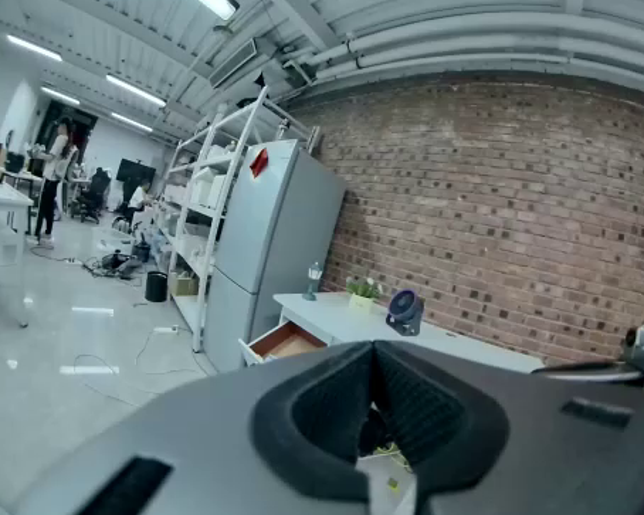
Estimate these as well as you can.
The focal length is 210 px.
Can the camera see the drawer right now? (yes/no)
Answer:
yes
